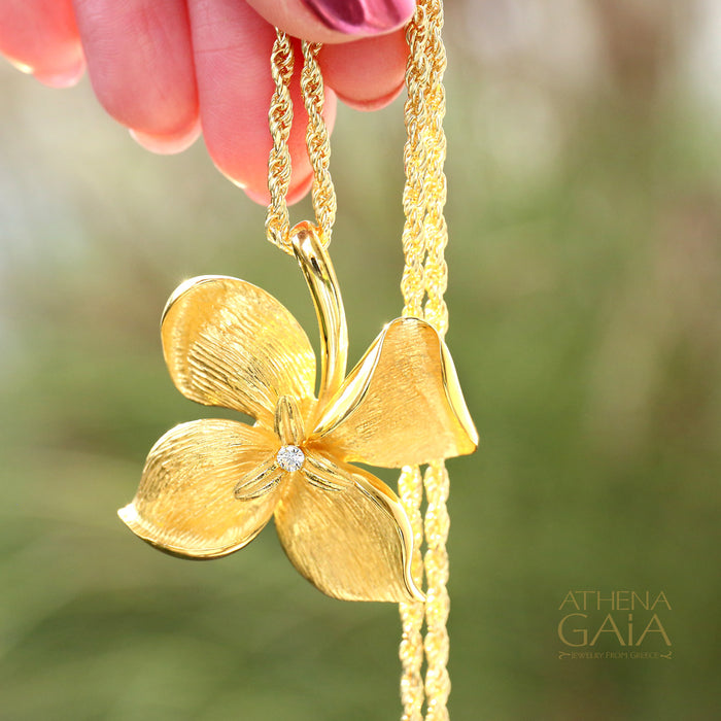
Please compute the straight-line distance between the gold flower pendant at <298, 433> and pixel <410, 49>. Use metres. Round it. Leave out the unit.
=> 0.05
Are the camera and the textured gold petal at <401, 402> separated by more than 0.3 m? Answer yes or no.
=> No
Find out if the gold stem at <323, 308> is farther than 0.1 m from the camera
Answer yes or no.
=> Yes
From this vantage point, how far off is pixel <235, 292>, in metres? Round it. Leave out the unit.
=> 0.15
